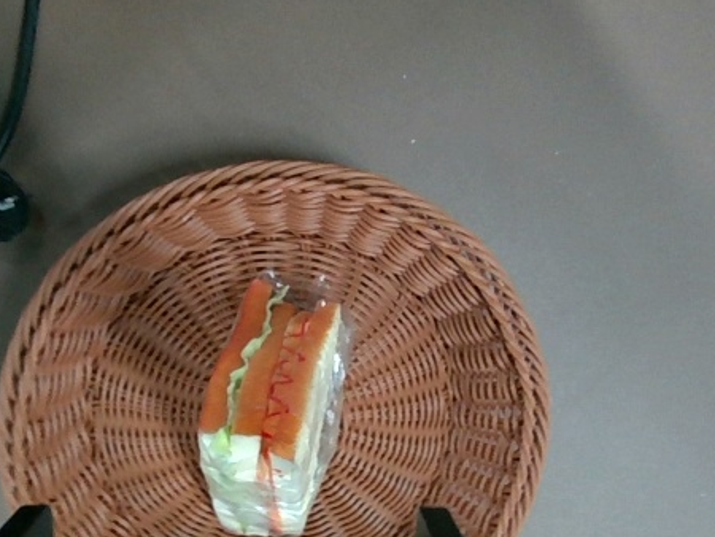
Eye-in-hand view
Q: Would the fingertips end up short of the sandwich if the gripper moved forward exactly 60 mm?
A: yes
Q: Does the sandwich appear to the left or to the right of the round reddish-brown wicker basket at x=119, y=336 in the frame?
A: right
Q: To get the round reddish-brown wicker basket at x=119, y=336 onto the sandwich, is the required image direction down or up?
A: down
